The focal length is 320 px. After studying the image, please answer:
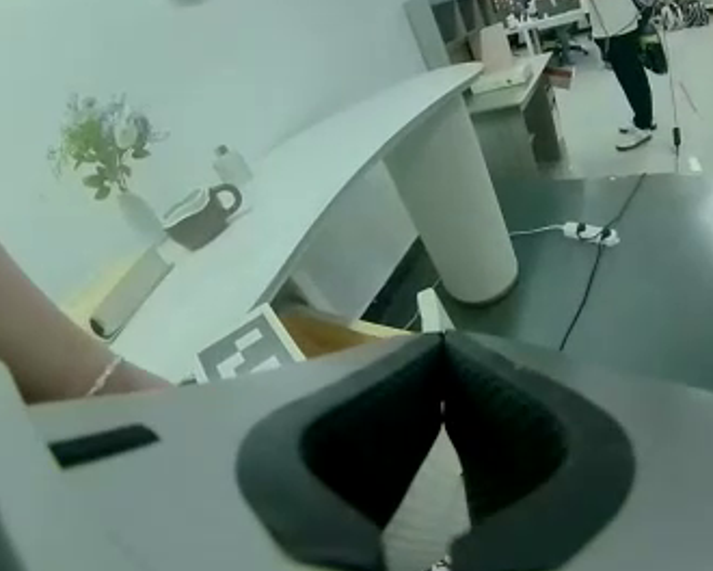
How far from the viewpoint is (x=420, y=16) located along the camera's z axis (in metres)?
1.114

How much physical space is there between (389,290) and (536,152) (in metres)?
1.434

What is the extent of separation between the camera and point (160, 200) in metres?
0.749

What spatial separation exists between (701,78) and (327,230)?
3.295 metres

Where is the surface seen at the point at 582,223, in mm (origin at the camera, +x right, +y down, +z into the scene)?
(818, -183, 998)

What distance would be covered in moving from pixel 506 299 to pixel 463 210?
39.0 cm

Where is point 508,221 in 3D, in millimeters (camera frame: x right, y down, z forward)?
(650, -251, 1286)

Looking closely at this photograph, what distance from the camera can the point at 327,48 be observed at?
3.095ft

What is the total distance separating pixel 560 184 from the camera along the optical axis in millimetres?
1247

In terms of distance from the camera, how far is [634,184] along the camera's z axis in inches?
38.70

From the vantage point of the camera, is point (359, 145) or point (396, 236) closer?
point (359, 145)

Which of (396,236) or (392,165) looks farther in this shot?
(396,236)

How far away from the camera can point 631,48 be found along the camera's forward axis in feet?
3.553

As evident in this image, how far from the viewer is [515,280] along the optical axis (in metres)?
1.074

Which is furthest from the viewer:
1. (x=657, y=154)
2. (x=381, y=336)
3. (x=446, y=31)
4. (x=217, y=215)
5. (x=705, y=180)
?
(x=657, y=154)

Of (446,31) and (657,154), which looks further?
(657,154)

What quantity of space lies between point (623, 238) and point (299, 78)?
4.088ft

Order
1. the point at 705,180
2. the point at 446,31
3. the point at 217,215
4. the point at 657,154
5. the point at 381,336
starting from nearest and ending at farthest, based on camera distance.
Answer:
the point at 381,336
the point at 217,215
the point at 705,180
the point at 446,31
the point at 657,154

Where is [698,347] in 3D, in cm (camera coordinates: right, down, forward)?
(83.5, 23.9, 58.1)

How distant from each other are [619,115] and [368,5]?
7.100 feet

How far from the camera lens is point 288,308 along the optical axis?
51.5 cm

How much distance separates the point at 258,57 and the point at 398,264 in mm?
933

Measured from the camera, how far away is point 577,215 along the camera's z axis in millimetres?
1082
